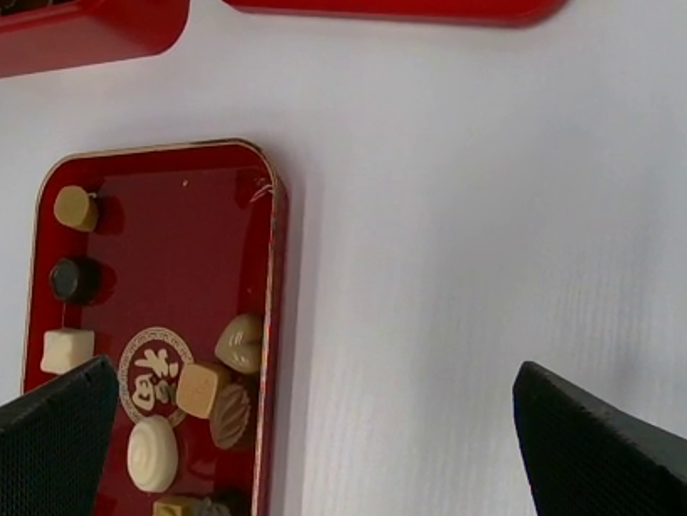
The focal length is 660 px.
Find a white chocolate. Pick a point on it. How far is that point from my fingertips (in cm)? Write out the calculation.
Where the fingertips would meet: pixel (312, 376), depth ≈ 14.9 cm
White chocolate: pixel (66, 347), depth ≈ 36.3 cm
Forward = object depth − fingertip depth = 36.3 − 14.9 = 21.4 cm
Right of the fingertips ≈ -14.0 cm
Down from the fingertips ≈ 1.0 cm
Distance = √(forward² + right² + down²) = √(21.4² + (-14.0)² + 1.0²) = 25.6 cm
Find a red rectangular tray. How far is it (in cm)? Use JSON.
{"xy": [130, 12], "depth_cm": 33.2}
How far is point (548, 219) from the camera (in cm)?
25.8
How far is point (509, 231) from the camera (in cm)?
26.5
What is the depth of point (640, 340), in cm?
23.9
